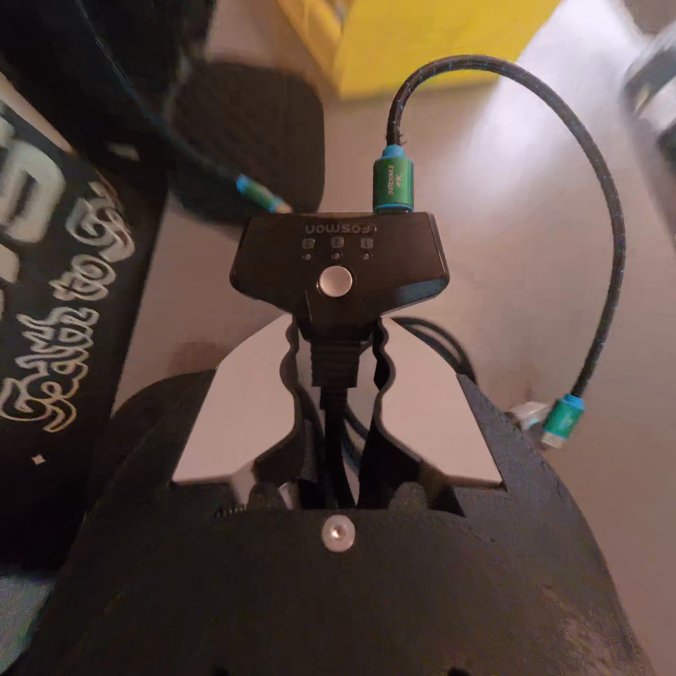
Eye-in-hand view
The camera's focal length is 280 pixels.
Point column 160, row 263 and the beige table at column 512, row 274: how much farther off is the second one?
Roughly 6.8 cm
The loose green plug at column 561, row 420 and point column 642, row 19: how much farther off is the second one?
Roughly 41.3 cm
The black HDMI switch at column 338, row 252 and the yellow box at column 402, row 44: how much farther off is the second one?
Roughly 15.8 cm
